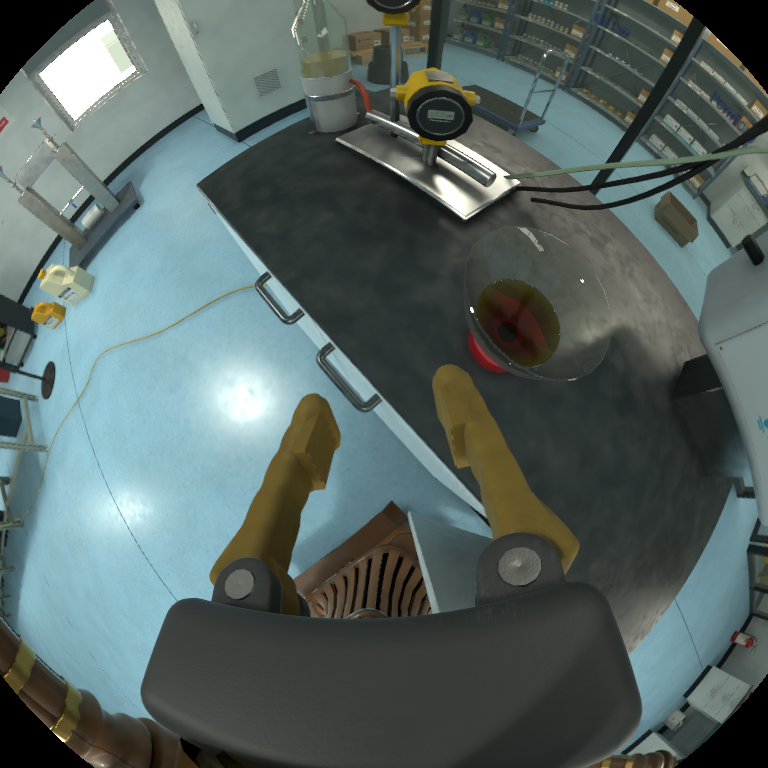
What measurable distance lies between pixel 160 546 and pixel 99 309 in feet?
5.35

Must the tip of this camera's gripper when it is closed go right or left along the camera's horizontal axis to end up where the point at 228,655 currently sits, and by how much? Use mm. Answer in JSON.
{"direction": "left", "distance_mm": 26}

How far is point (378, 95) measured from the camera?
0.45 metres

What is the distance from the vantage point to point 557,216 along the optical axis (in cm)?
36.5

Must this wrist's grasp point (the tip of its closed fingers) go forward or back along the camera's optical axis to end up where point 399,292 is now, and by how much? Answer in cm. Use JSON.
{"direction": "forward", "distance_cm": 20.2}

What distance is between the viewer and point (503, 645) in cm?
2.5

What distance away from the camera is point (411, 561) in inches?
32.38

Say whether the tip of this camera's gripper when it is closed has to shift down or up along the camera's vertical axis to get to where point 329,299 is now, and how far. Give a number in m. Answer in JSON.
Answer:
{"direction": "up", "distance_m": 0.114}

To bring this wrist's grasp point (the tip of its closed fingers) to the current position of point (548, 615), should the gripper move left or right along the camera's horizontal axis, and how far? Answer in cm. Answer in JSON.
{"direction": "right", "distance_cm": 2.3}

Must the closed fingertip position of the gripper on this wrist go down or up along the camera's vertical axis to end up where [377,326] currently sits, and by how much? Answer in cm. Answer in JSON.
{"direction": "up", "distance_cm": 7.8}

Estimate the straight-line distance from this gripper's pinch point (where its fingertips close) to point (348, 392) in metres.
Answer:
0.26

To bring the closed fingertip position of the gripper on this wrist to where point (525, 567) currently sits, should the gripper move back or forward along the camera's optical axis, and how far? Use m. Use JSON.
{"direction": "back", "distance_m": 0.091}

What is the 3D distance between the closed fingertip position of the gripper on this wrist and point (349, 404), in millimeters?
1016

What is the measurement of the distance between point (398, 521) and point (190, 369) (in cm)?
115.4

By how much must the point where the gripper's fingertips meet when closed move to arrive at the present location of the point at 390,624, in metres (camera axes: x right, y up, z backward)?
(0.001, -0.026, 0.101)

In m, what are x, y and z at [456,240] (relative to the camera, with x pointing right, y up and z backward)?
(0.098, 0.194, -0.352)

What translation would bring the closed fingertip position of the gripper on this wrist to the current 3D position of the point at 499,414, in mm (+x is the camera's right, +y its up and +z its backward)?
(130, -23, -172)

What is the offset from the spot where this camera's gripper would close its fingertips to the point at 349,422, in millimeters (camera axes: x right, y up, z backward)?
(-136, -140, -991)

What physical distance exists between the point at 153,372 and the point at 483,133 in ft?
5.49

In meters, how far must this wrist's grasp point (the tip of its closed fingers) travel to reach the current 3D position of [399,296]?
0.23
